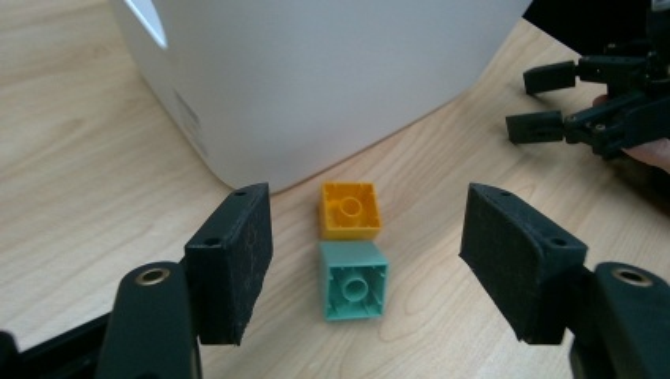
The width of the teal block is 0.033 m.
